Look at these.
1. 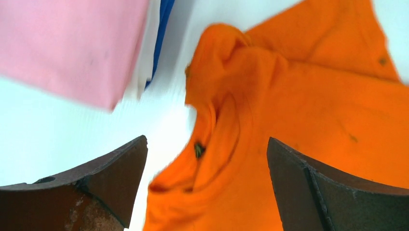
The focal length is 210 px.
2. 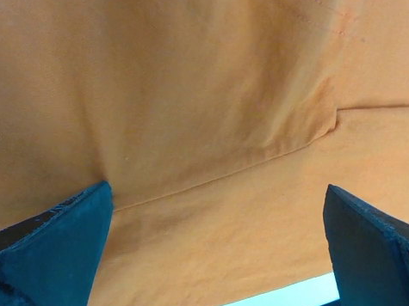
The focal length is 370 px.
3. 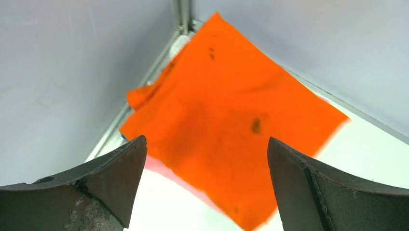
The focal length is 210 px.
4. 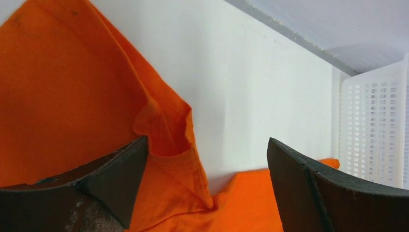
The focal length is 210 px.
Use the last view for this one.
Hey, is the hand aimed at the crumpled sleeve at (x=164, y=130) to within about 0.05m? Yes.
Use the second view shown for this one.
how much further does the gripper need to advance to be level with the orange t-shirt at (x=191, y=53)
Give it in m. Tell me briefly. Estimated 0.039m.
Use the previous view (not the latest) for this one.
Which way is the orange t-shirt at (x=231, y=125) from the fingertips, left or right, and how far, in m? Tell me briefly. 0.032m right, roughly.
